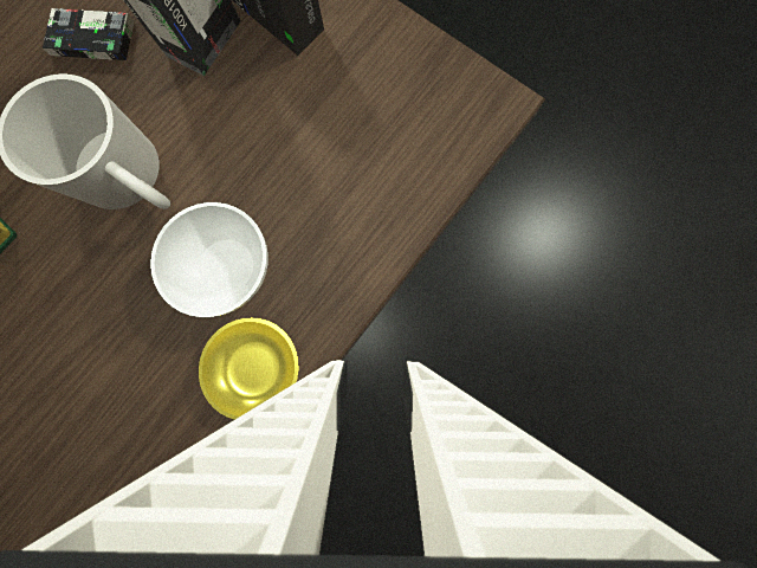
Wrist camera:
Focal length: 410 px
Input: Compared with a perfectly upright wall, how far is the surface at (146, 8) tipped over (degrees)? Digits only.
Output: 0
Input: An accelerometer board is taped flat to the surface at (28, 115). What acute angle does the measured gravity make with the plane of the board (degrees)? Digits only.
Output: 4
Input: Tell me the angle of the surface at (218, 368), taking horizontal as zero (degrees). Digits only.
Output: 41
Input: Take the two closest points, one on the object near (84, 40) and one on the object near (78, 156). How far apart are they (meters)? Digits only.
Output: 0.069
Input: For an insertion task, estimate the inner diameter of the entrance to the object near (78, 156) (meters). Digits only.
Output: 0.080
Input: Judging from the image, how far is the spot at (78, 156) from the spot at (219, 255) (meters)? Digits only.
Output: 0.164
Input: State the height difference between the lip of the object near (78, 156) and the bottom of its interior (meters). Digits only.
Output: 0.067
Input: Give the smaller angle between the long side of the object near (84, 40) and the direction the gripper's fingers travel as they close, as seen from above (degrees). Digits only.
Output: 4
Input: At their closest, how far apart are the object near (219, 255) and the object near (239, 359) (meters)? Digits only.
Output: 0.009
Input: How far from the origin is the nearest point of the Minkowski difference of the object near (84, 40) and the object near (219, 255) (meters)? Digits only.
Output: 0.186
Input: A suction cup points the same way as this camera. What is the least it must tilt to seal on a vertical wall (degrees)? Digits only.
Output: 81
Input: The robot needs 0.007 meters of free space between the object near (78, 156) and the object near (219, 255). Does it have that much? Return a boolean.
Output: true
